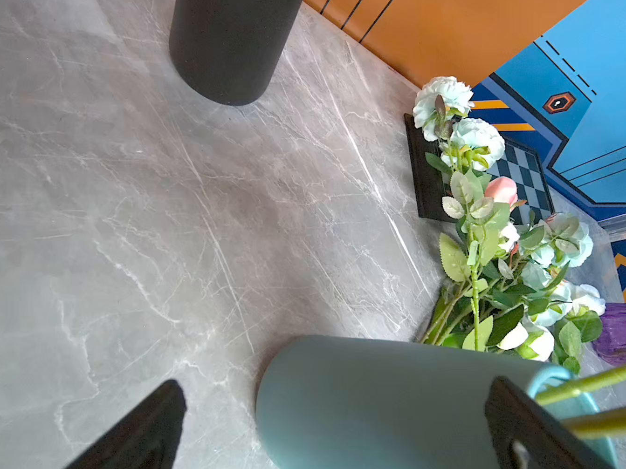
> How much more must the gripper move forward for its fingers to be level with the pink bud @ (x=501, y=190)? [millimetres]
316 mm along the approach axis.
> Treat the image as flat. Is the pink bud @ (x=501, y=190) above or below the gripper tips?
In the image, the pink bud @ (x=501, y=190) is above the gripper tips.
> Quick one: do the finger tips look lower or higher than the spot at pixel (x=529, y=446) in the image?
The finger tips are higher in the image.
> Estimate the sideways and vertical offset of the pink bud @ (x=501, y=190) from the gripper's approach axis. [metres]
Move the gripper 0.213 m right and 0.067 m down.
